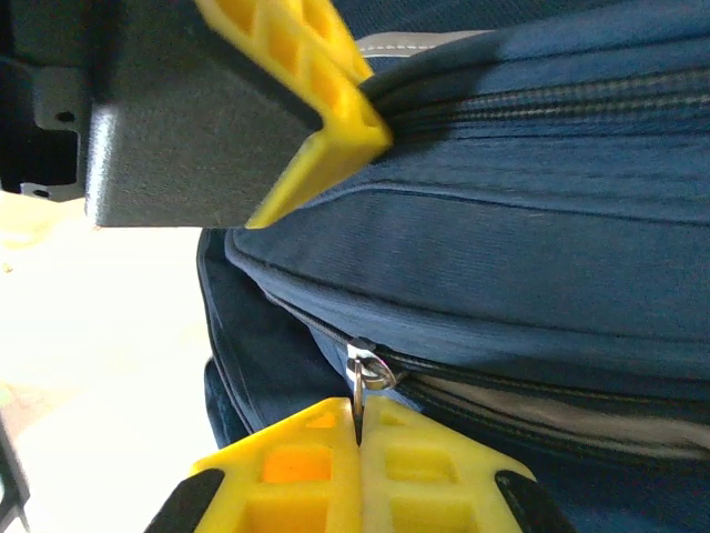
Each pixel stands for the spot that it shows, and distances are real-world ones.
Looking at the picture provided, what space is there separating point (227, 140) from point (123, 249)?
332 millimetres

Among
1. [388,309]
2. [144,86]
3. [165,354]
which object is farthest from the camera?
[165,354]

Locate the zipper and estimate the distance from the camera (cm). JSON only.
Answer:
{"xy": [533, 389], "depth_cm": 7.8}

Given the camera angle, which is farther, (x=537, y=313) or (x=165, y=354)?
(x=165, y=354)

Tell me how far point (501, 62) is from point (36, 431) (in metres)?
0.405

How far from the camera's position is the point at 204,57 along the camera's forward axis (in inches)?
2.42

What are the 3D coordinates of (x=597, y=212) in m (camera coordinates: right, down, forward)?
(0.042, -0.009, 0.073)

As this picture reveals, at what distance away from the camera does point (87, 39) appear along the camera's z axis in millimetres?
61

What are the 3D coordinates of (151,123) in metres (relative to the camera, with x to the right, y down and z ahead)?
(-0.033, -0.023, 0.071)

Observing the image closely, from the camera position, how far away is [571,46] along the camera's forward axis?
0.242ft

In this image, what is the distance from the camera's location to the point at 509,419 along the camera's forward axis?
8.5cm

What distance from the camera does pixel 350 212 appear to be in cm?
10.7

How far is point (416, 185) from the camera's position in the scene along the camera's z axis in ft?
0.315

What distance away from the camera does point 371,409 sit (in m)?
0.085

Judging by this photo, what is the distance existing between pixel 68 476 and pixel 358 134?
341mm

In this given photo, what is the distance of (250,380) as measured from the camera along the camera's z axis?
6.16 inches

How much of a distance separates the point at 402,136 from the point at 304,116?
0.109 feet

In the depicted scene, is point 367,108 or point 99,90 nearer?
point 99,90
